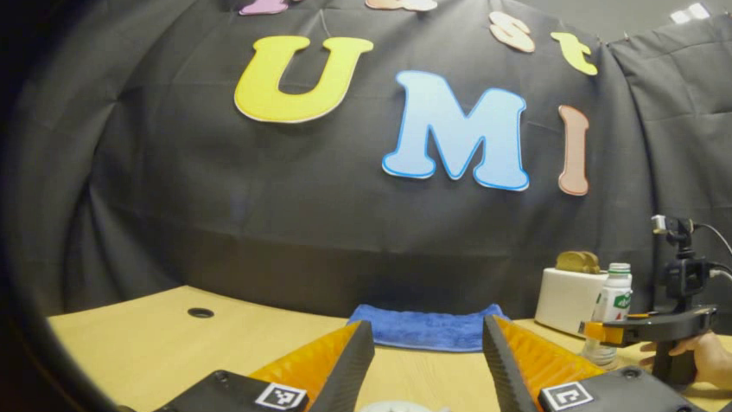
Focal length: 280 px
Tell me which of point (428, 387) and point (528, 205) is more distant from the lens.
point (528, 205)
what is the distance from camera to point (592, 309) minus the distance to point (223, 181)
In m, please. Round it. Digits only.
-0.23
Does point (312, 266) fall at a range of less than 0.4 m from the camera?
No.
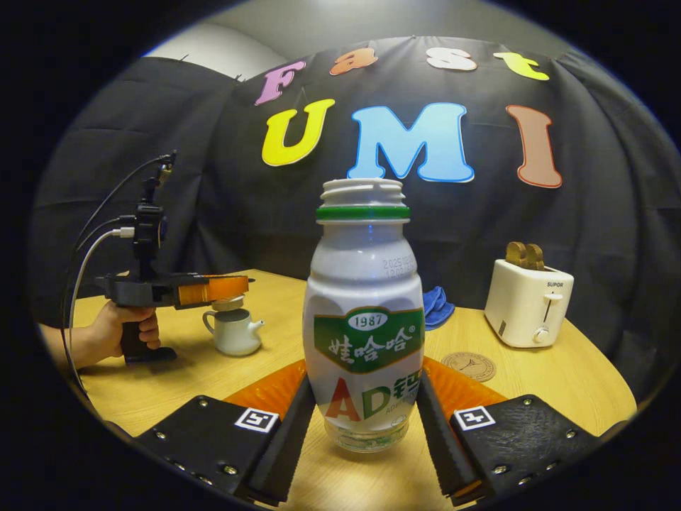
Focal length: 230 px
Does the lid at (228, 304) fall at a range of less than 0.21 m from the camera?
No.
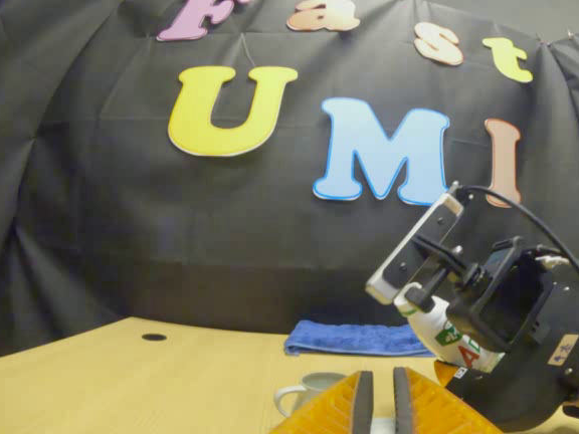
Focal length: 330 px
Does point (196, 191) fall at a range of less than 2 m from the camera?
Yes.
